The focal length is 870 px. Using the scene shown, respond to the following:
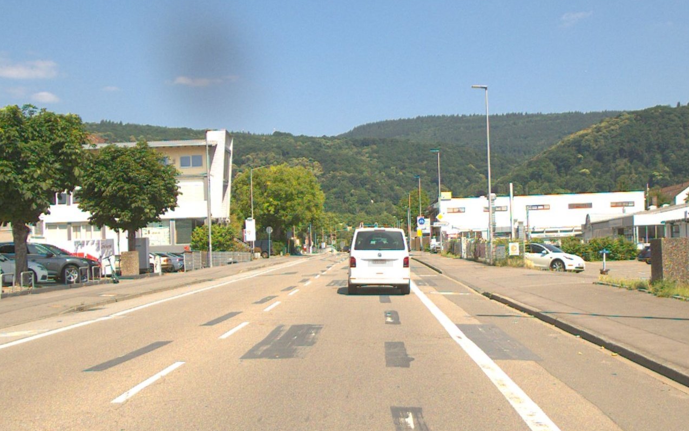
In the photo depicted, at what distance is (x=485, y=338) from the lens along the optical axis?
46.5ft

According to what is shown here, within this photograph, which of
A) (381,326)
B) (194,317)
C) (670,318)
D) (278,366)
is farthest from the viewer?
(194,317)

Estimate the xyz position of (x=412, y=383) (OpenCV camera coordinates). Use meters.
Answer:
(0.75, 1.77, 9.57)

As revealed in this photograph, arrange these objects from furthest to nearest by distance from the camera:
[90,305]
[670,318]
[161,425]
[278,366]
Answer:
[90,305]
[670,318]
[278,366]
[161,425]

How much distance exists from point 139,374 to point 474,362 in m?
4.24

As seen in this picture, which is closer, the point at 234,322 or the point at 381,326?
the point at 381,326

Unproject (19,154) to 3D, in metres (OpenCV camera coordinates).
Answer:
(-10.91, -1.96, 29.67)

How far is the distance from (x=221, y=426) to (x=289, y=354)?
4.83 meters

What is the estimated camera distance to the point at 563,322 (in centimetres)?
1582

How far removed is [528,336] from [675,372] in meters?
4.73

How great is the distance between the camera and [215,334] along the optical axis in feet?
51.0

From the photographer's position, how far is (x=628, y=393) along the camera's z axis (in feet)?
29.1

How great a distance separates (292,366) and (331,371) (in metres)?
0.76

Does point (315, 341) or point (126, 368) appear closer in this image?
point (126, 368)

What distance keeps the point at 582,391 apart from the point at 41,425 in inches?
212

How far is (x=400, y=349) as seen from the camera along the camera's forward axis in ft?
42.6

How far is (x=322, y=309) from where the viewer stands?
68.0 ft

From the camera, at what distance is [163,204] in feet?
150

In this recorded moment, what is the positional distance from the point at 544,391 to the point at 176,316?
13.0m

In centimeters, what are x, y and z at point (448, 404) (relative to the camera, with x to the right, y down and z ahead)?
(99, 171, 824)

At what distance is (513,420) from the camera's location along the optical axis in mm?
7580

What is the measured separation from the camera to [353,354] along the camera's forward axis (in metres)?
12.1

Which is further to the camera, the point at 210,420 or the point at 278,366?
the point at 278,366
